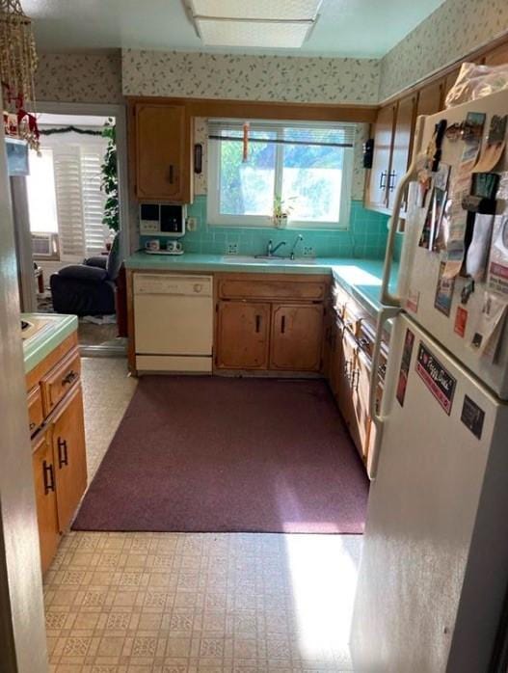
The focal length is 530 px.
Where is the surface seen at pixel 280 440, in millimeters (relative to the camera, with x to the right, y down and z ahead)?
(168, 646, 3285)

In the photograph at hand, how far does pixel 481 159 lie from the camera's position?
1012 millimetres

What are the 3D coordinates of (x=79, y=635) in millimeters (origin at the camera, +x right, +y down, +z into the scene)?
(-613, 1052, 1852)

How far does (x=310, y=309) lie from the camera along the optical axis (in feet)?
13.4

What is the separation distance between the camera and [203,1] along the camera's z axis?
2625mm

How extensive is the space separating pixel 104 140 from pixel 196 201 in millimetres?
3179

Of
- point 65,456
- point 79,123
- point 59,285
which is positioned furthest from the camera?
point 79,123

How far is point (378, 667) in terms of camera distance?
1.46 metres

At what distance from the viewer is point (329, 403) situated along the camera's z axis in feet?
12.6

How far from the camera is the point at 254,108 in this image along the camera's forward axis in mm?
4051

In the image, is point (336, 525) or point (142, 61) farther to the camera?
point (142, 61)

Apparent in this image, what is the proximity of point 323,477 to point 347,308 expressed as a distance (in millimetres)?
1116

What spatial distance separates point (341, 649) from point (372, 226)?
342 cm

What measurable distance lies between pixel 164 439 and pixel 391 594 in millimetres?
2056

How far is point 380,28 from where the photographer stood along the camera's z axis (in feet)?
10.7

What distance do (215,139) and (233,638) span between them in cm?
368

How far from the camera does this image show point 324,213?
4551mm

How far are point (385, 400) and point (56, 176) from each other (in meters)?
6.71

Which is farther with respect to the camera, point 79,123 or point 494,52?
point 79,123

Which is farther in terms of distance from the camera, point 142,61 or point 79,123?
point 79,123

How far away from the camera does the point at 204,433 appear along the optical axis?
333 cm

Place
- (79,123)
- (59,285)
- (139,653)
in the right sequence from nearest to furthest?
(139,653), (59,285), (79,123)

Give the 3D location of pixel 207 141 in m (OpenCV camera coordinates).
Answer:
(-0.38, -1.61, 4.34)
